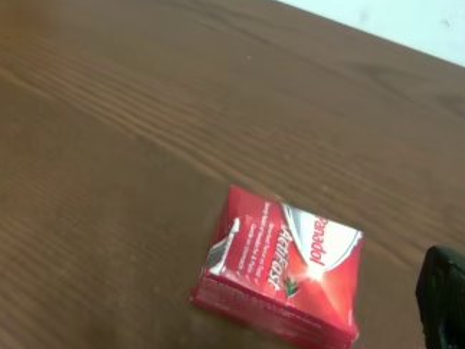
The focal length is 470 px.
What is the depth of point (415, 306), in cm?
28.4
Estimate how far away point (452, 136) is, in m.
0.44
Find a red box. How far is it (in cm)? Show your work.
Pixel: (280, 271)
Endpoints: (214, 246), (353, 298)
Size in the image = sqrt((353 - 214)^2 + (298 - 246)^2) = 148 px
Physical size ≈ 7.8 cm
Distance from the camera = focal length * physical size / size in the image = 470 * 7.8 / 148 = 24.8 cm
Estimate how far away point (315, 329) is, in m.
0.24
